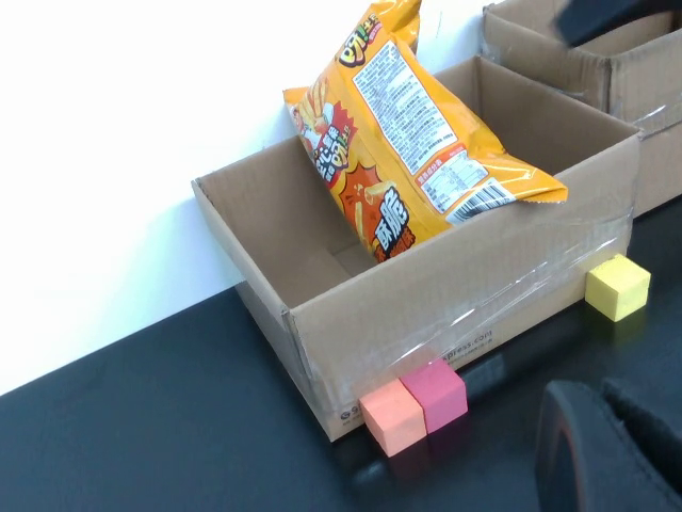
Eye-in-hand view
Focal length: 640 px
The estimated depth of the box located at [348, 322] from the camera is 0.444 m.
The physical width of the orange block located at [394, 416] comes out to 0.043 m.
